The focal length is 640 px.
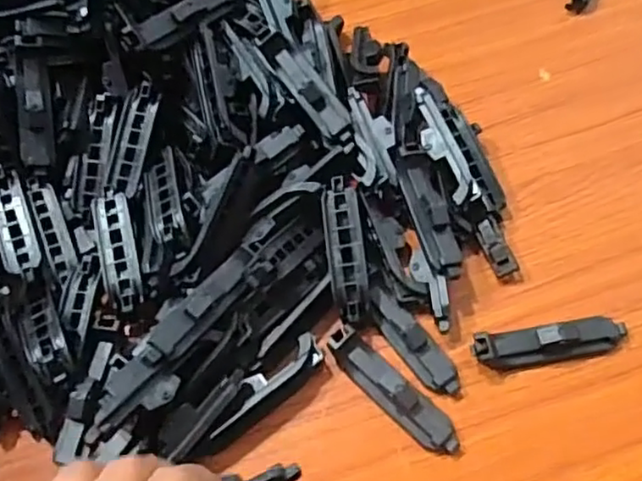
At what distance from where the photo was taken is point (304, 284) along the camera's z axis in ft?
1.066

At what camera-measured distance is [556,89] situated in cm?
39.4

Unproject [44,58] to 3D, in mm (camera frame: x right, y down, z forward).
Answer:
(-156, -103, 359)

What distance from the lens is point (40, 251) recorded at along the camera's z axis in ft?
1.096

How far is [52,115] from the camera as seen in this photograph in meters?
0.357

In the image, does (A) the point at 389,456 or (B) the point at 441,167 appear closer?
(A) the point at 389,456

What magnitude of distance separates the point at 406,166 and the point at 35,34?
8.50 inches

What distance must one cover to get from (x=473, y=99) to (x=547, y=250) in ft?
0.366

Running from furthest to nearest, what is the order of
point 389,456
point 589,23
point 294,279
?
point 589,23, point 294,279, point 389,456

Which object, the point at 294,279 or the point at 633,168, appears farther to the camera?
the point at 633,168

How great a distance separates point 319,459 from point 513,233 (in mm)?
157

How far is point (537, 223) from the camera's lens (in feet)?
1.142

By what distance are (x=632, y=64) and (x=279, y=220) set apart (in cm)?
24.9

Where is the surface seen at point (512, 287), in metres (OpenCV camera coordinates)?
(0.100, 0.024, 0.331)

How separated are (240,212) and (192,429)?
108mm

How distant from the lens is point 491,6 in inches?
16.92

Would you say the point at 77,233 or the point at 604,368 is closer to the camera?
the point at 604,368

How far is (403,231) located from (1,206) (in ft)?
0.704

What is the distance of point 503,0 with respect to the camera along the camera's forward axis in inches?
16.99

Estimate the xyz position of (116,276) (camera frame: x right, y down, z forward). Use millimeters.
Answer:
(-104, 18, 324)

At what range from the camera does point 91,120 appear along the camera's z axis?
0.362 metres

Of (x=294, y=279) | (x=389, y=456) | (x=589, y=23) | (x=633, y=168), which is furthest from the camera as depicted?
(x=589, y=23)

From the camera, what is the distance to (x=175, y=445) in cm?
28.3
